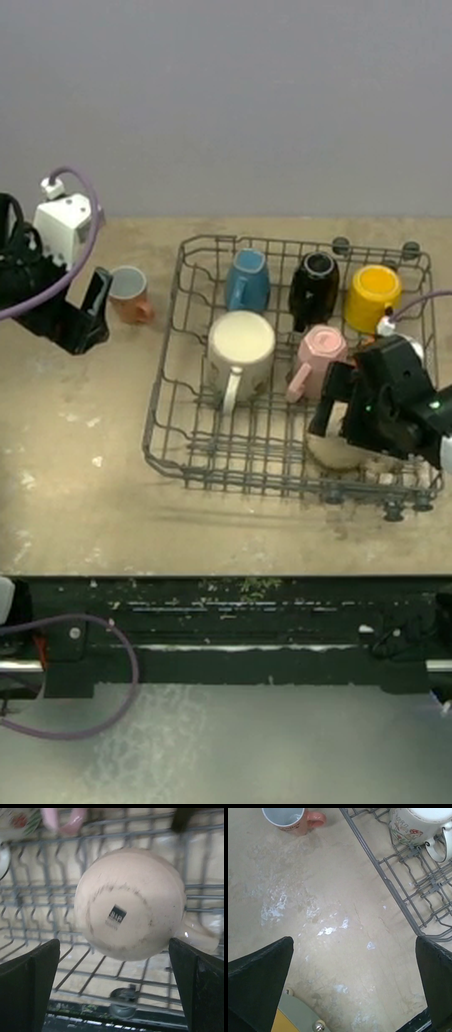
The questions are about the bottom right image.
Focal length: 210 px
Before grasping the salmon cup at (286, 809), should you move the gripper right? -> No.
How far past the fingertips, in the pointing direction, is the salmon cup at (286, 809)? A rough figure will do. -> 32 centimetres.
